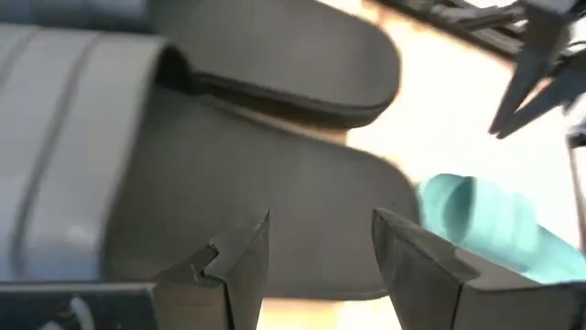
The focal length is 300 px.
### How far do the arm's fingertips sit from the black slide at (284,50)?
9.4 centimeters.

